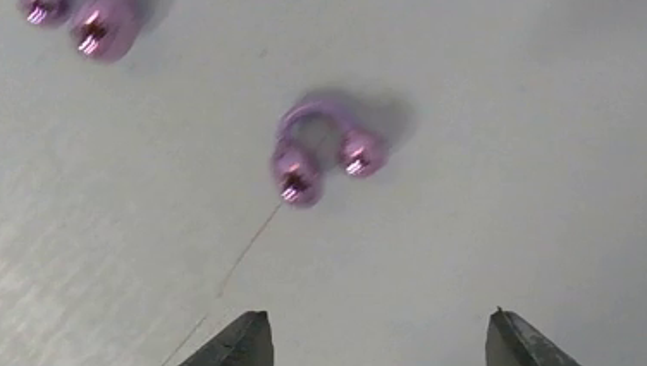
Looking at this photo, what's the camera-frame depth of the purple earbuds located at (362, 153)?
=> It's 19.9cm away.
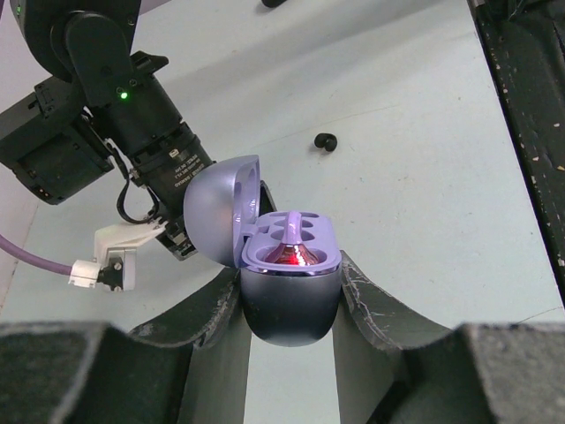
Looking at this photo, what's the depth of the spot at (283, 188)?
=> It's 43.9cm away.
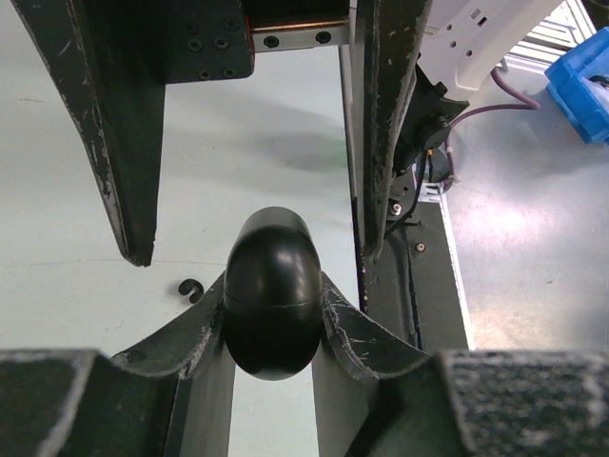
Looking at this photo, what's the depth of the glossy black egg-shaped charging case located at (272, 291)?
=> It's 10.0cm away.
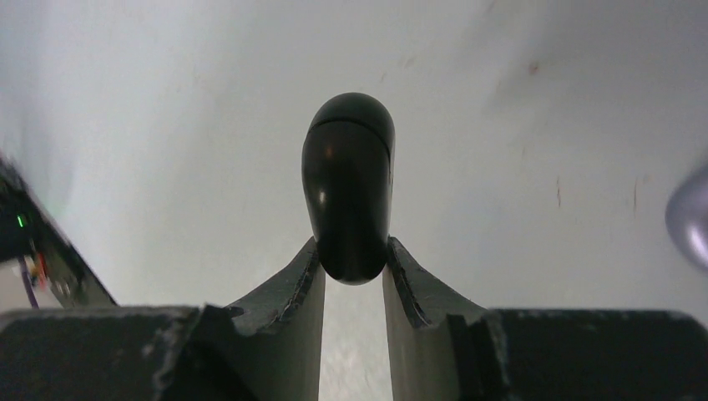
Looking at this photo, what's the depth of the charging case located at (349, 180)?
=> It's 9.1cm away.
